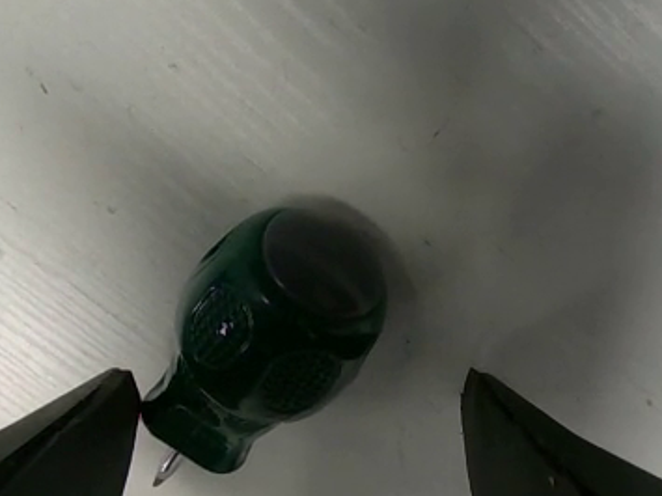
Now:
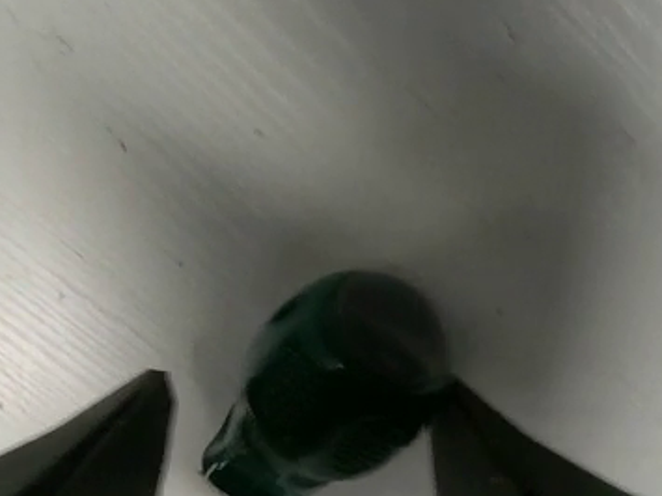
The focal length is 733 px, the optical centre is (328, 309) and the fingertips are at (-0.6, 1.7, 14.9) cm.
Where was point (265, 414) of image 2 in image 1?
[197, 358]
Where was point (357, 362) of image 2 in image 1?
[284, 298]
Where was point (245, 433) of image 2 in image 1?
[180, 379]
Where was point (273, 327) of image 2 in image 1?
[202, 267]
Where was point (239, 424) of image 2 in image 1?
[174, 370]
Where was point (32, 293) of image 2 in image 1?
out of view
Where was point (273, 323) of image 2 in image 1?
[202, 263]
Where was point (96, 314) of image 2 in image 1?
[36, 270]
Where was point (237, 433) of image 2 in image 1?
[173, 379]
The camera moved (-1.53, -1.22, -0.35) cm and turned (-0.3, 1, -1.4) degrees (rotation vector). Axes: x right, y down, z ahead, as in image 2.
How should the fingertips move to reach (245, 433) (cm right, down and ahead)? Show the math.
Match in image 1: (180, 379)
Lens distortion: small
Without the rotation = (180, 379) rotated by (0.3, -1, 1.4) degrees = (165, 372)
Disparity in x = 165 − 245 = -80 px
Pixels from centre = 165 − 328 = -163 px
Depth = (focal length × move right − pixels from centre × move ahead) / disparity = (733 × (-1.53) − (-163) × (-0.35)) / (-80) = (-1121.49 − 57.05) / (-80) = -1178.54 / (-80) = 14.7 cm
Right of the camera = (x − centre x) × depth / focal length = (245 − 328) × 14.7 / 733 = -1.7 cm
Down from the camera = (y − centre y) × depth / focal length = (433 − 309) × 14.7 / 733 = 2.5 cm
Offset = (right, down, depth) − fingertips = (-1.7, 2.5, 14.7) − (-0.6, 1.7, 14.9) = (-1.1, 0.8, -0.2) cm
Would closing now pinch that exact spot? yes
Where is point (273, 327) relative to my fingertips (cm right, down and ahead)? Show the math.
Match in image 1: (202, 267)
Lens distortion: small
Without the rotation = (202, 267) rotated by (0.3, -1, 1.4) degrees = (190, 260)
Disparity in x = 190 − 273 = -83 px
Pixels from centre = 190 − 328 = -138 px
Depth = (focal length × move right − pixels from centre × move ahead) / disparity = (733 × (-1.53) − (-138) × (-0.35)) / (-83) = (-1121.49 − 48.3) / (-83) = -1169.79 / (-83) = 14.1 cm
Right of the camera = (x − centre x) × depth / focal length = (273 − 328) × 14.1 / 733 = -1.1 cm
Down from the camera = (y − centre y) × depth / focal length = (327 − 309) × 14.1 / 733 = 0.3 cm
Offset = (right, down, depth) − fingertips = (-1.1, 0.3, 14.1) − (-0.6, 1.7, 14.9) = (-0.5, -1.4, -0.8) cm
Would closing now pinch that exact spot? maybe
